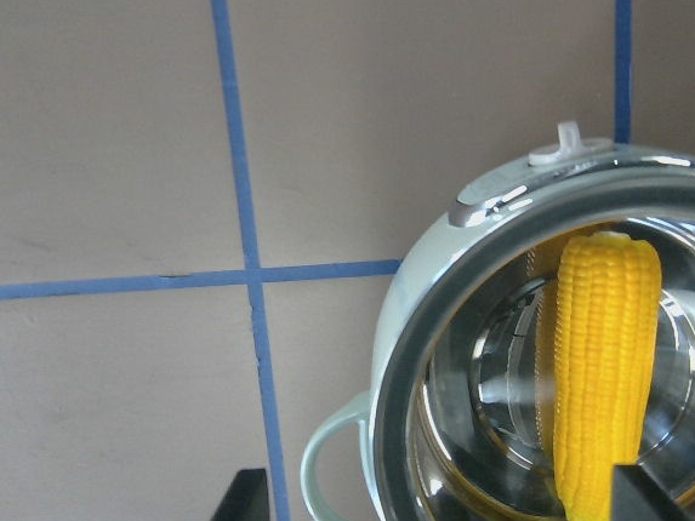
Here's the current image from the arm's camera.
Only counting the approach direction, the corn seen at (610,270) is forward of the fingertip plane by 11 cm.
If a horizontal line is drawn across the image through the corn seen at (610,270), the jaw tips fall below it.
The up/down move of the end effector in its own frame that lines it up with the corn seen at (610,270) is 5 cm up.
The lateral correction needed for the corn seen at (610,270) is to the right.
